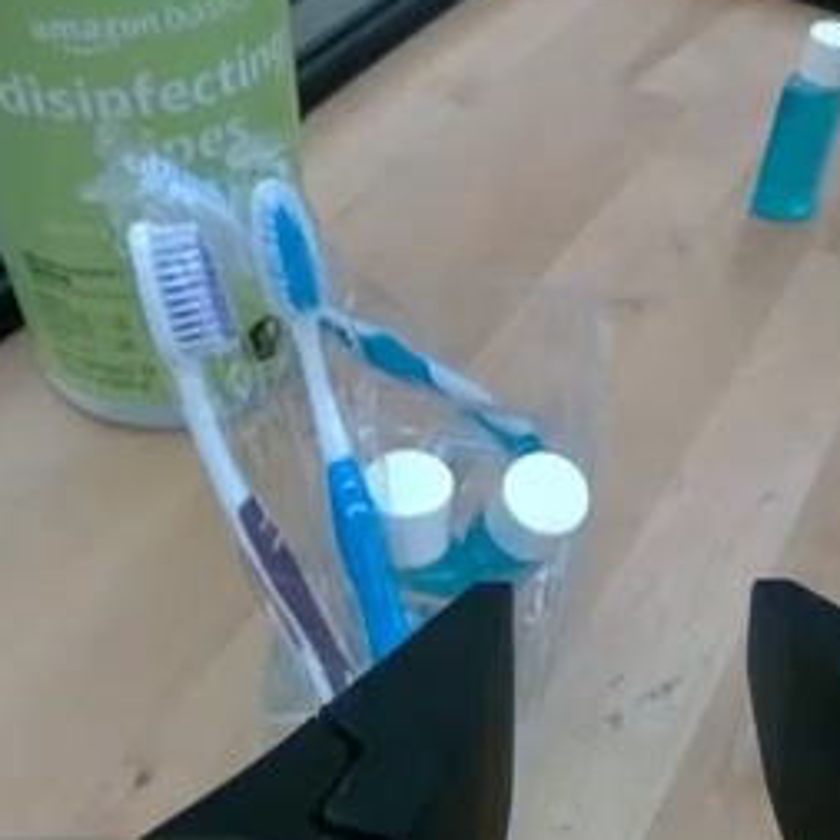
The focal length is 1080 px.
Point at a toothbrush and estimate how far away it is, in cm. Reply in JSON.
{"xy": [167, 247], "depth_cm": 22.7}
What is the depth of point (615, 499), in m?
0.39
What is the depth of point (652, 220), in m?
0.50
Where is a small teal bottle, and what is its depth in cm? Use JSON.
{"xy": [825, 84], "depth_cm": 45.8}
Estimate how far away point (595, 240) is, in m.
0.49
